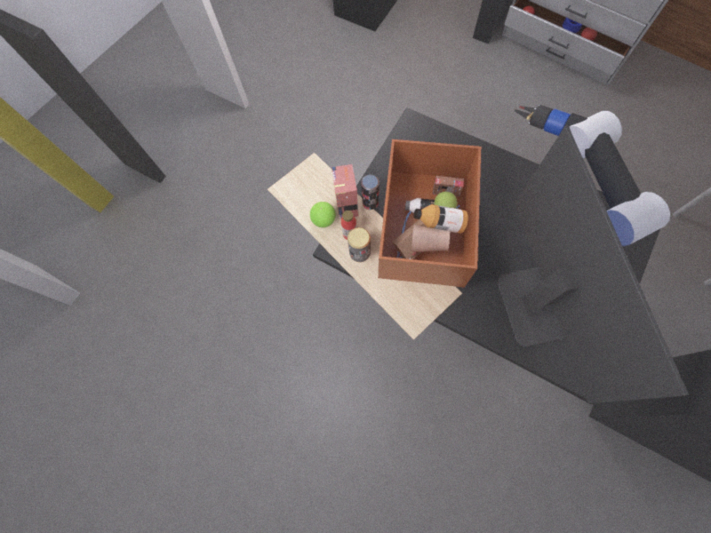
Which is the far one, the point at (497, 365) or the can at (370, 192)? Answer: the point at (497, 365)
I want to know how far the bottle at (443, 218) is from the camera. Report lengths in m. Round it. Answer: 1.2 metres
The box at (345, 189) or the monitor at (585, 287), farther from camera? Answer: the box
Which is farther from the spot the photo was taken from, the point at (618, 413) or the point at (342, 236)? Answer: the point at (618, 413)
